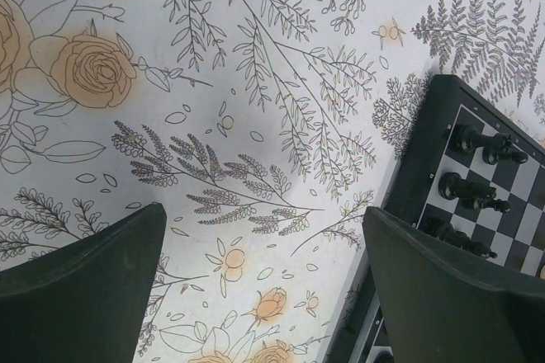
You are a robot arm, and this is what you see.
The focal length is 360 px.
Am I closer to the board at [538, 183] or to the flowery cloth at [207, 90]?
The flowery cloth
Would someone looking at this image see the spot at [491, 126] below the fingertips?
No
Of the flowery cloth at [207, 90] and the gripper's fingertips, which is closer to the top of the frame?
The flowery cloth at [207, 90]
